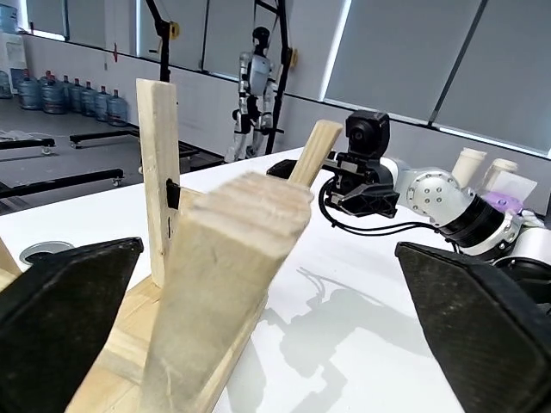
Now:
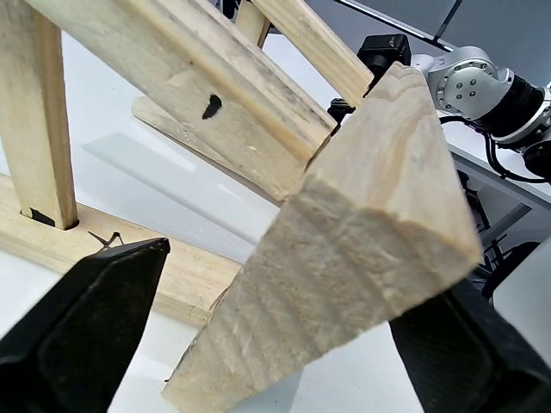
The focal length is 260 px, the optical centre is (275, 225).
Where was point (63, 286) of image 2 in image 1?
on the gripper
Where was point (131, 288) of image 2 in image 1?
on the gripper
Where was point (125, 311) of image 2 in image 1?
on the gripper
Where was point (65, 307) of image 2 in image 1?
on the gripper
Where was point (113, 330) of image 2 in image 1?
on the gripper
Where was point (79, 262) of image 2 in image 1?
on the gripper
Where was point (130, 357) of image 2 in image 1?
on the gripper
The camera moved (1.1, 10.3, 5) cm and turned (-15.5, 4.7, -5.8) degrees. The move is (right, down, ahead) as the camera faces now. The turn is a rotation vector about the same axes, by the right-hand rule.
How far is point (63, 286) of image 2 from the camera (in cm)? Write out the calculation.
Match in image 1: it moves with the camera, so can't triangulate
Estimated depth: about 6.0 cm
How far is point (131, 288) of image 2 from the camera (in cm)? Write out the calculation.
Match in image 1: it moves with the camera, so can't triangulate
Estimated depth: about 7.5 cm
